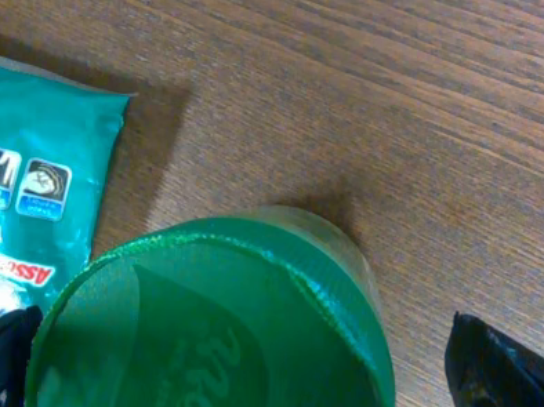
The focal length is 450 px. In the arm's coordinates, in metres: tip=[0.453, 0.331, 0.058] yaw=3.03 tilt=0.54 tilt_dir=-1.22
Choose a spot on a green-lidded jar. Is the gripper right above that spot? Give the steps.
Green-lidded jar: pixel (210, 327)
Spot straight below the gripper: (235, 339)
Offset right in the picture: about 0.001 m
Offset up in the picture: about 0.008 m
Picture right, in the arm's axes = (cos(yaw), sin(yaw)) = (cos(3.03), sin(3.03)) = (-0.994, 0.111)
Picture up, in the arm's axes = (-sin(yaw), cos(yaw)) = (-0.111, -0.994)
Move = offset right * picture right + offset up * picture up = 0.001 * (-0.994, 0.111) + 0.008 * (-0.111, -0.994) = (-0.002, -0.008) m
Target = tip + move = (0.453, 0.331) + (-0.002, -0.008) = (0.451, 0.323) m
Length of the move = sqrt((-0.002)^2 + (-0.008)^2) = 0.008 m
Lined up (within 0.02 m)? 0.008 < 0.02, so yes
